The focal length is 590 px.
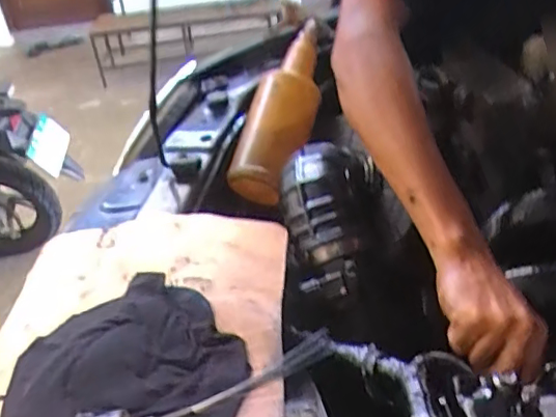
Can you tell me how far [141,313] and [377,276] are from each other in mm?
251

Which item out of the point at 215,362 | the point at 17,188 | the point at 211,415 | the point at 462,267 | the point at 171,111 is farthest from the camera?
the point at 17,188

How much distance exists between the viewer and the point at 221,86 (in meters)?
0.956

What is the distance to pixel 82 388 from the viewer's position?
1.518ft

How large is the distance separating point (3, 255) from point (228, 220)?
1.872 meters

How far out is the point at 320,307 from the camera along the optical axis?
1.921 feet

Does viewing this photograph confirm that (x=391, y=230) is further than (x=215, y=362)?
Yes

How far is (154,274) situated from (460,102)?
442 millimetres

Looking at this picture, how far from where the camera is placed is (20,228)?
2.312m

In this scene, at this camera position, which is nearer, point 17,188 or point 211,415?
point 211,415

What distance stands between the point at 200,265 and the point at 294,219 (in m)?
0.127

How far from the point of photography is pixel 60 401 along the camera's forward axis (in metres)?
0.459

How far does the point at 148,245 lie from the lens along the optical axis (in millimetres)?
619

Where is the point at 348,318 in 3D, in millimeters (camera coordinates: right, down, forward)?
(70, 111, 593)

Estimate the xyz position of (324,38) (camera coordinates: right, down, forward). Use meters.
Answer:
(0.072, -0.266, 0.925)

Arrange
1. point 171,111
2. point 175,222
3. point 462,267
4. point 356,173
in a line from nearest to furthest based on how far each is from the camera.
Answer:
point 462,267 < point 175,222 < point 356,173 < point 171,111

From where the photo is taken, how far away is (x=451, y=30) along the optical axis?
83.3 centimetres

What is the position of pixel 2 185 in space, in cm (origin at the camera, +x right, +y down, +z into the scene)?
(-98.9, -8.4, 212.2)

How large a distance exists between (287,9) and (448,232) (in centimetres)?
52.0

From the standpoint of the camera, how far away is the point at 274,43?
1.053 metres

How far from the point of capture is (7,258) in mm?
2254

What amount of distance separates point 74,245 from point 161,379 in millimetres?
258

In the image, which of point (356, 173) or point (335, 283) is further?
point (356, 173)
